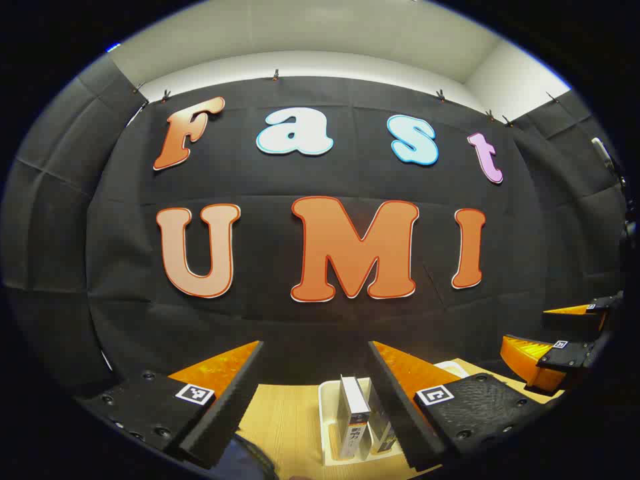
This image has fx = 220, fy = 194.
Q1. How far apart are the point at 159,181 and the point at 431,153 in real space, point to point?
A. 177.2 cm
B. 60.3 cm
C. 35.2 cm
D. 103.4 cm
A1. D

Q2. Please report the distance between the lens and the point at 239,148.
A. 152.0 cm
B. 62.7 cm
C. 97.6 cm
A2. B

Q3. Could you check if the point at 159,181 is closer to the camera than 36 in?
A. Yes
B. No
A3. A

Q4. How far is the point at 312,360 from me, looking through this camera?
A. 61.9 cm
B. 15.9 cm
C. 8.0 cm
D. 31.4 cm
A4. A

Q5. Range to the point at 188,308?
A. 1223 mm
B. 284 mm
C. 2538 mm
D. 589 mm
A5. D

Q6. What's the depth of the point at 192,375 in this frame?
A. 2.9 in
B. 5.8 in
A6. A

